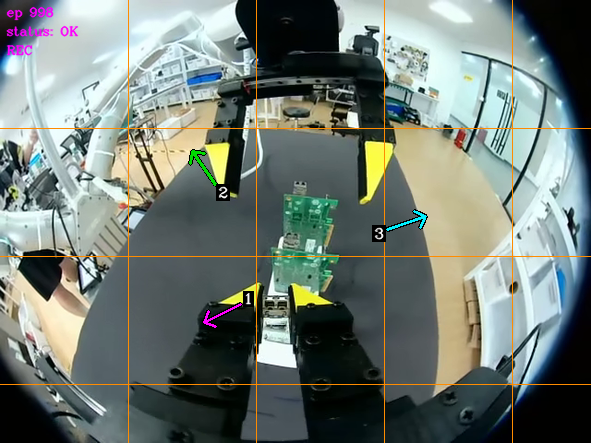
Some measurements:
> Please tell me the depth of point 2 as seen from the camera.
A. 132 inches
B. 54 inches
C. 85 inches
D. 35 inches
C
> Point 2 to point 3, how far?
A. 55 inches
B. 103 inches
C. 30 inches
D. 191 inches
B
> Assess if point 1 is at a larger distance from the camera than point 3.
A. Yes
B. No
B
